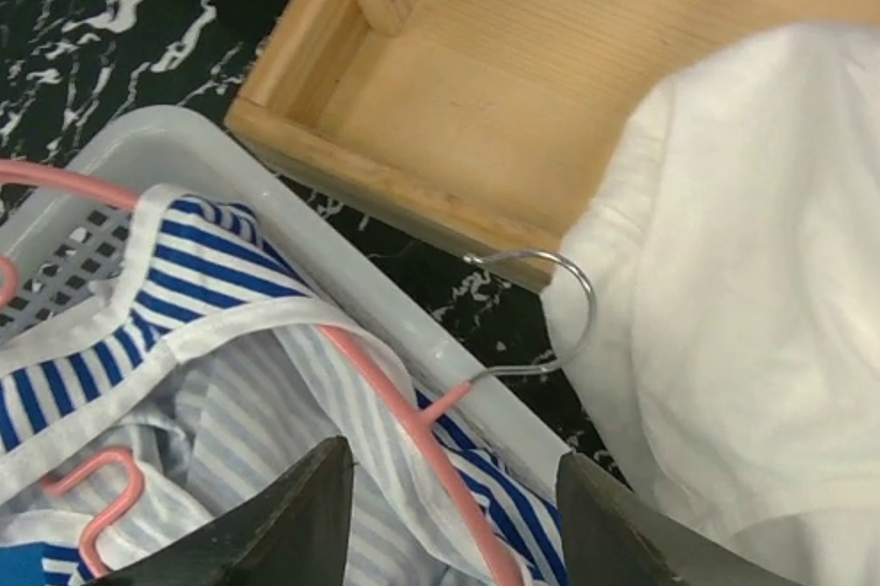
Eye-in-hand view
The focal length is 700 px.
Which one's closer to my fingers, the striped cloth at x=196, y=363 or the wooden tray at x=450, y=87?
The striped cloth.
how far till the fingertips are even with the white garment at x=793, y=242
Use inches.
About 4.7 inches.
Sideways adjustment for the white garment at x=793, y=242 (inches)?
5.0 inches to the right.
